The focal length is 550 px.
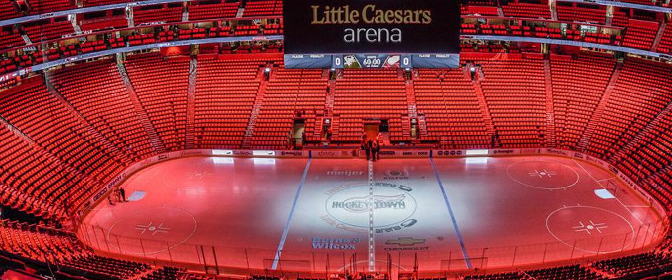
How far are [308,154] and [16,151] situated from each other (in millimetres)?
15057

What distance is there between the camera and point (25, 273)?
11974mm

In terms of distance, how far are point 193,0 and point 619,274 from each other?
105 ft

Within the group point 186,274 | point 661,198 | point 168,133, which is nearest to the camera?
point 186,274

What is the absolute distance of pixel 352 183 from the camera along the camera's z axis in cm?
2865

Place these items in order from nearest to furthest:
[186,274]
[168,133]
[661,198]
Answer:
[186,274] → [661,198] → [168,133]

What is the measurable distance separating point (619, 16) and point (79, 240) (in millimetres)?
35316

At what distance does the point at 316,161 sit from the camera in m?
32.2

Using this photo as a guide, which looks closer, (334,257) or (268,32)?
(334,257)

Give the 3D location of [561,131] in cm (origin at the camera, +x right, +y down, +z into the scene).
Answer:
(1381, -53, 3322)

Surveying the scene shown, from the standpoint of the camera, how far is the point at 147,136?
33.5 m

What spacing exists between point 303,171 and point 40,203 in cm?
1257

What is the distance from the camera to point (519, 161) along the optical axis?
3152 centimetres

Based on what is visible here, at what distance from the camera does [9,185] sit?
85.5 ft

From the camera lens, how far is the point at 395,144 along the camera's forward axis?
33026mm

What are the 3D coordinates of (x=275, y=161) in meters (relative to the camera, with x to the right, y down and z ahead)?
(-3.50, 1.24, 32.35)

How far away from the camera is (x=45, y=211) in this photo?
2504 cm

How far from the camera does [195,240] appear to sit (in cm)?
2309

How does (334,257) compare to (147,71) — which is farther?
(147,71)

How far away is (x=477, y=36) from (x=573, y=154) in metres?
9.46

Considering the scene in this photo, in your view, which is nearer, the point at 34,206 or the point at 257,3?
the point at 34,206

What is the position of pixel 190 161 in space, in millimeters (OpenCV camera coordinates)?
(-8403, 1199, 32437)

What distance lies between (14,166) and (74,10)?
1184 centimetres
